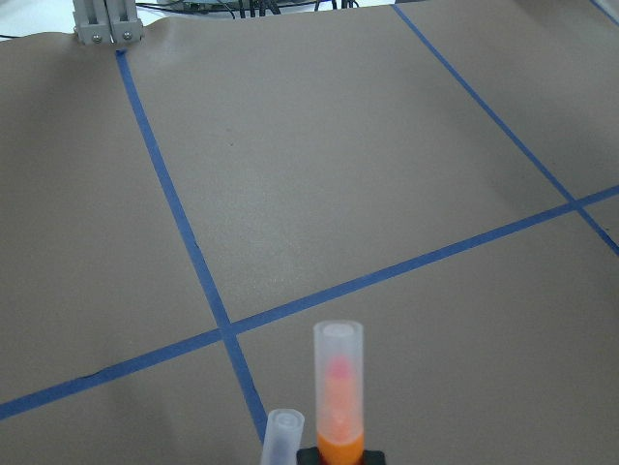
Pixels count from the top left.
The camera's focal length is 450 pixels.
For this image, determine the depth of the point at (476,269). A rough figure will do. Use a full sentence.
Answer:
The camera is separated from the point at (476,269) by 0.42 meters.
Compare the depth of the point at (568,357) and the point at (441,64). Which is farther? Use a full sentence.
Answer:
From the camera's viewpoint, the farther of the point at (568,357) and the point at (441,64) is the point at (441,64).
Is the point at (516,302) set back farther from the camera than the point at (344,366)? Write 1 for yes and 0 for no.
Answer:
1
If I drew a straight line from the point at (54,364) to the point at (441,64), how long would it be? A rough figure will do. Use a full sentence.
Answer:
As the crow flies, the point at (54,364) to the point at (441,64) is 0.56 meters.
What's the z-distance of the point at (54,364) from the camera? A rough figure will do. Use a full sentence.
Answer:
The point at (54,364) appears at a camera distance of 0.31 meters.
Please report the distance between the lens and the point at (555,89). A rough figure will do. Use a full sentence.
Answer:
The point at (555,89) appears at a camera distance of 0.61 meters.
